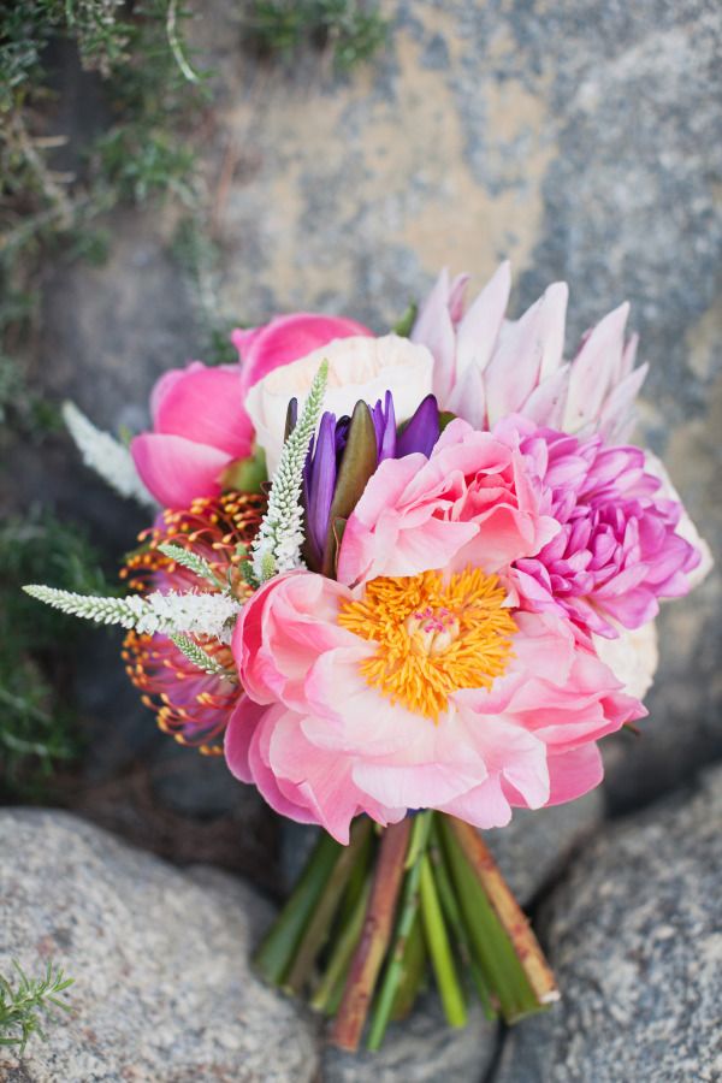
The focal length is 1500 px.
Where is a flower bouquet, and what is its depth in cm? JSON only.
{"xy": [400, 614], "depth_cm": 55.0}
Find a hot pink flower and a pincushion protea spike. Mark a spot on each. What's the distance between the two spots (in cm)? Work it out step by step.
Hot pink flower: pixel (413, 699), depth: about 55.1 cm
Pincushion protea spike: pixel (159, 655), depth: about 59.4 cm
Difference in the image plane: about 10.0 cm
Depth difference = 59.4 - 55.1 = 4.3 cm
Straight-line distance = sqrt(difference in the image plane^2 + depth difference^2) = sqrt(10.0^2 + 4.3^2) = 10.9 cm
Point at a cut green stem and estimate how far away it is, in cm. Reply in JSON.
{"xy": [401, 930], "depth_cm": 67.0}
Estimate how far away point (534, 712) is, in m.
0.55
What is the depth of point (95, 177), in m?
0.76
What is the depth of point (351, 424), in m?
0.55
